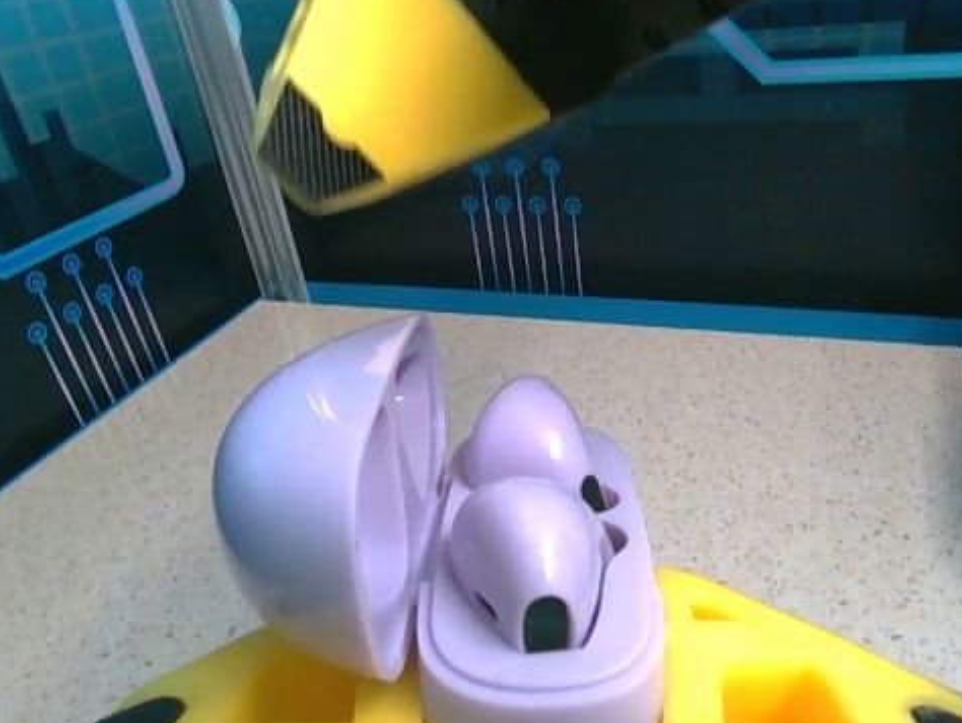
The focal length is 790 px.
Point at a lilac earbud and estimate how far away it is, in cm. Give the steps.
Location: (530, 551)
Edges: (505, 640), (547, 483)
Size in the image = sqrt((547 - 505)^2 + (640 - 483)^2) = 163 px
Actual size ≈ 1.2 cm
Depth = focal length * actual size / size in the image = 790 * 1.2 / 163 = 5.8 cm
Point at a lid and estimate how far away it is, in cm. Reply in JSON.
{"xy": [327, 470], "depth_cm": 5.7}
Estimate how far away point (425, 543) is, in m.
0.069
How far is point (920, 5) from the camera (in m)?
0.580
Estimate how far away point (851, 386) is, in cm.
59.5
